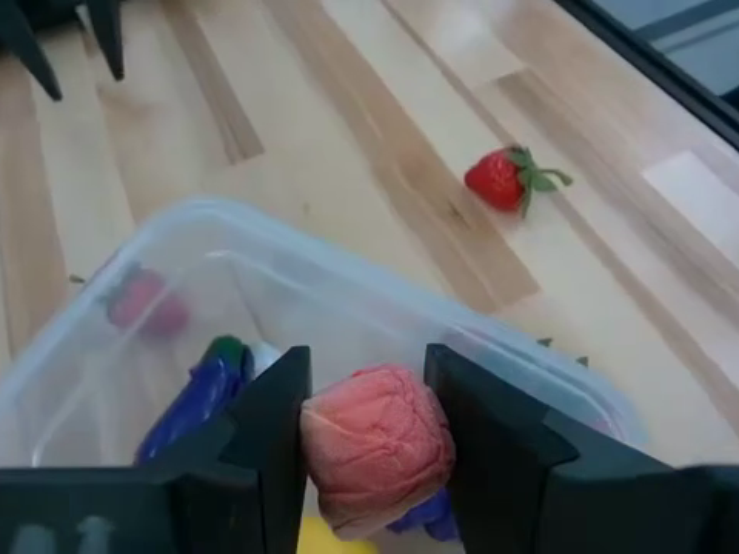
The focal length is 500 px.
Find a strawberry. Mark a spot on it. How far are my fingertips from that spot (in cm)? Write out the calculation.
Where the fingertips would meet: at (366, 369), depth ≈ 11.0 cm
Strawberry: at (505, 177), depth ≈ 24.8 cm
Forward = object depth - fingertip depth = 24.8 - 11.0 = 13.8 cm
Right of the fingertips ≈ 8.2 cm
Down from the fingertips ≈ -7.1 cm
Straight-line distance = sqrt(forward^2 + right^2 + down^2) = sqrt(13.8^2 + 8.2^2 + (-7.1)^2) = 17.6 cm
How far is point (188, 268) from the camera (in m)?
0.196
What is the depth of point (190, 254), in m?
0.192
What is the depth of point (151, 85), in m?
0.349
